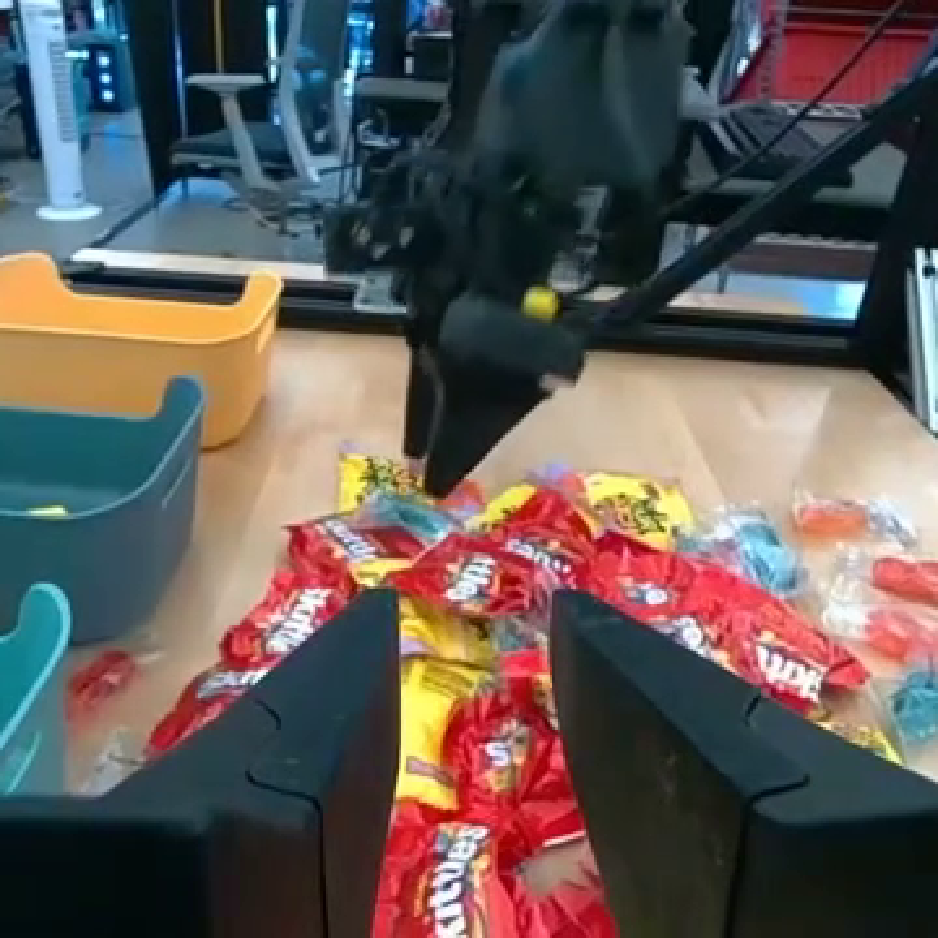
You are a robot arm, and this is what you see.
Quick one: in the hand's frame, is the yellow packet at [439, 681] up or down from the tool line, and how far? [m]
Shift 0.147m down.
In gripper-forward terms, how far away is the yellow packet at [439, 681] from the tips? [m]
Looks like 0.209m.
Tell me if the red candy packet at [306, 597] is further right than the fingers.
No
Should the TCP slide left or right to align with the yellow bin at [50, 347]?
Left, as far as I can tell.
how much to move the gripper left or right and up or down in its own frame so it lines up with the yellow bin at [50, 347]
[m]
It's 0.221m left and 0.040m down.
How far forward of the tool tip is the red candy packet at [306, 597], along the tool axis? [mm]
246mm ahead.
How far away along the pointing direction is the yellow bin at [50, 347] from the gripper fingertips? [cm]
Roughly 38.5cm ahead of the tips.
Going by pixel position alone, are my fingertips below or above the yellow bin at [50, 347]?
In the picture, the fingertips are below the yellow bin at [50, 347].
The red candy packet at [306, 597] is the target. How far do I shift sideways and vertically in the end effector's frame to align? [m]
It's 0.060m left and 0.127m down.
